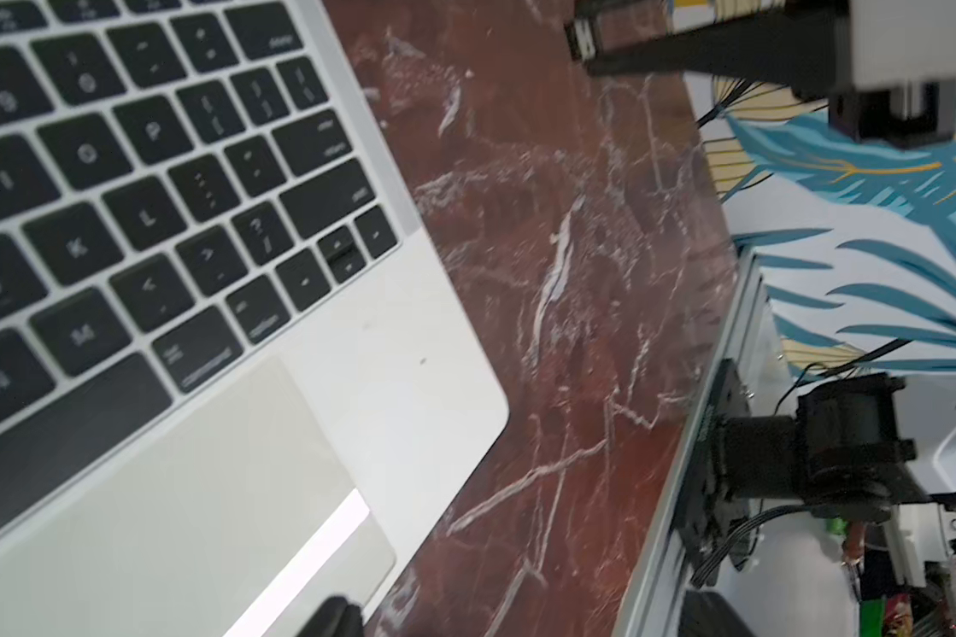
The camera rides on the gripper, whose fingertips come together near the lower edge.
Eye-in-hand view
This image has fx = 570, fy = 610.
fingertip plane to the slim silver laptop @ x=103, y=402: 5 centimeters.
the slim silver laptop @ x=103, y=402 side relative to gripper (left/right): Left.
